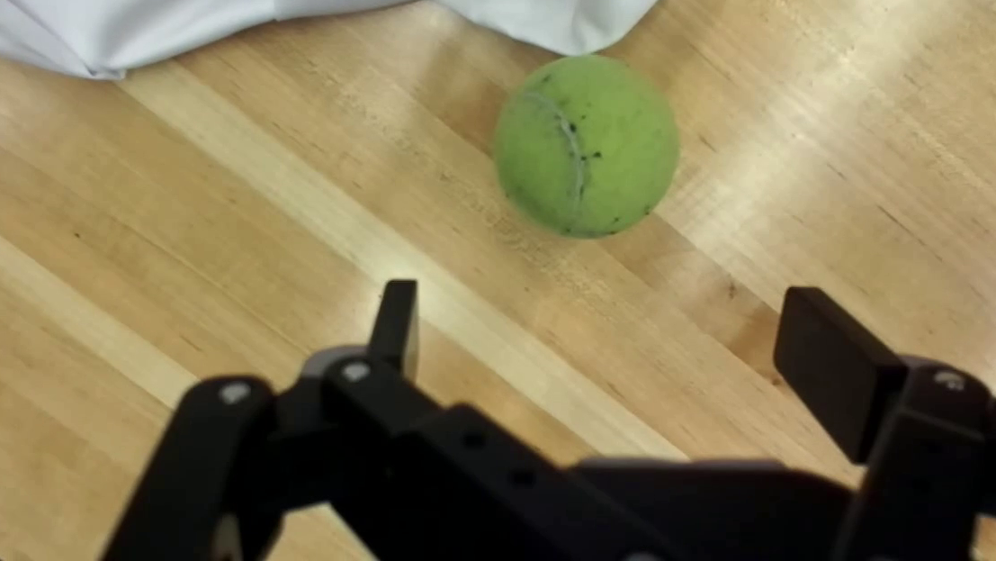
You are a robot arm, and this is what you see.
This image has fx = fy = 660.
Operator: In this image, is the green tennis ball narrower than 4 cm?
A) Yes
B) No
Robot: B) No
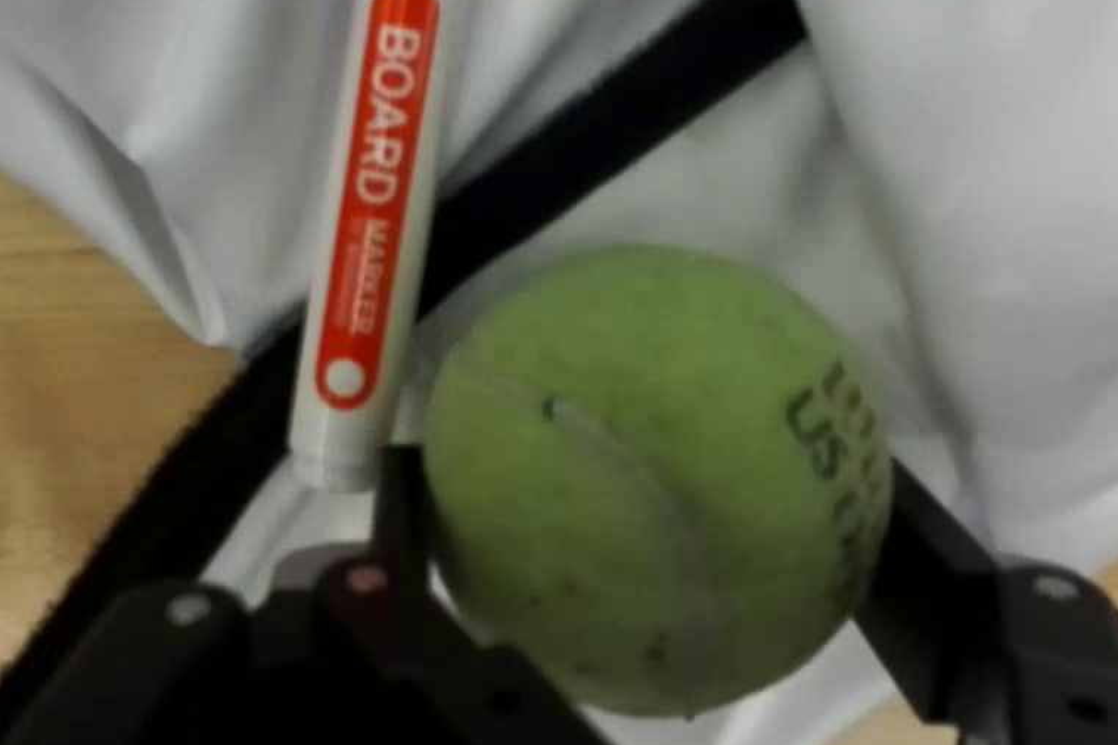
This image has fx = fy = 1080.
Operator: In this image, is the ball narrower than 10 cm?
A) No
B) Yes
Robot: B) Yes
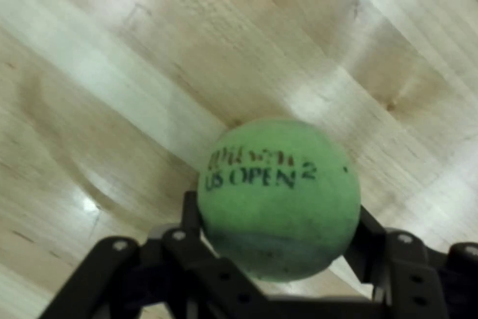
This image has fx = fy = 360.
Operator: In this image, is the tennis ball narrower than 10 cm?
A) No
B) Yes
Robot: B) Yes
